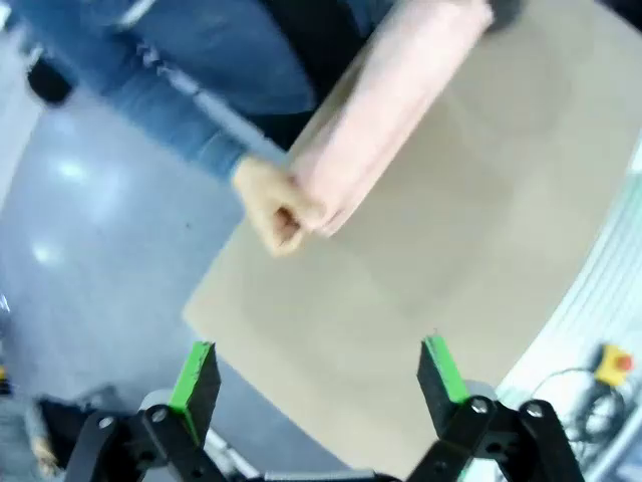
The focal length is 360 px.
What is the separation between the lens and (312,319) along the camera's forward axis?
0.686 metres

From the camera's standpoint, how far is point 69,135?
2.184 meters

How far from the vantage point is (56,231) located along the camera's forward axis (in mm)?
2135

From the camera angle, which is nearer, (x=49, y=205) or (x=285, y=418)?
(x=285, y=418)

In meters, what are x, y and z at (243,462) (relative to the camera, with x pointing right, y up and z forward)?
(-0.394, -1.101, 1.608)

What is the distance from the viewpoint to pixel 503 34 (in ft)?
2.005

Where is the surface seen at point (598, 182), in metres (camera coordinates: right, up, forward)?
(0.539, 0.125, 0.552)

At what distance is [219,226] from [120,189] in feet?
2.569

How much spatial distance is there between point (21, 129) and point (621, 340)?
402.9cm

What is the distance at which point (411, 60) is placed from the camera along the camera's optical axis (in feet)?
1.349

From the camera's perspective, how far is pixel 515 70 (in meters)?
0.605

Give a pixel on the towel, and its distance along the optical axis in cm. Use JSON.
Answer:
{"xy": [391, 99], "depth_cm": 42.6}

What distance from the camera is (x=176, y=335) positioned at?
70.06 inches

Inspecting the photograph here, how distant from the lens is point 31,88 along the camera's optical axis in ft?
6.581

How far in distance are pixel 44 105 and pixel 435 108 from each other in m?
3.270

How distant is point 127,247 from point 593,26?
89.34 inches

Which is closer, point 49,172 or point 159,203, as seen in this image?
point 159,203

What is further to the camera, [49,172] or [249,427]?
[49,172]
